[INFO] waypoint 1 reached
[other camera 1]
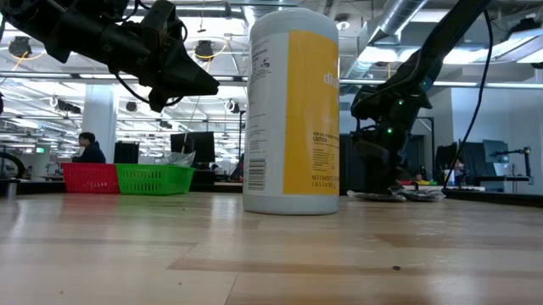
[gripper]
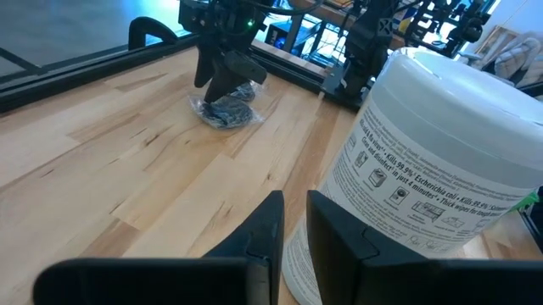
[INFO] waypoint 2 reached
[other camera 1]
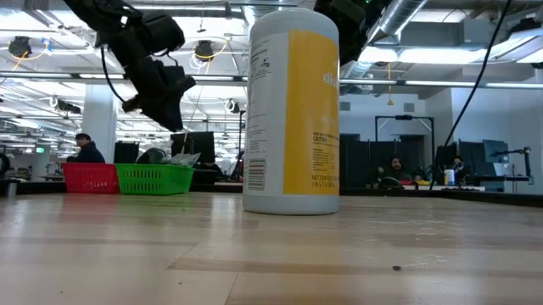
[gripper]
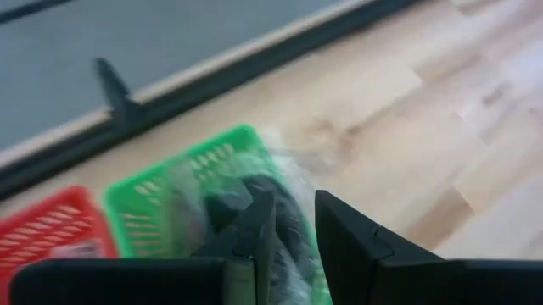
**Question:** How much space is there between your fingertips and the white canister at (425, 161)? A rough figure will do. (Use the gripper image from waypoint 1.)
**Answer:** 8 centimeters

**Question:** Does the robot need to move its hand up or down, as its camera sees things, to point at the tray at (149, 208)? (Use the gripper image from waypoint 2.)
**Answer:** down

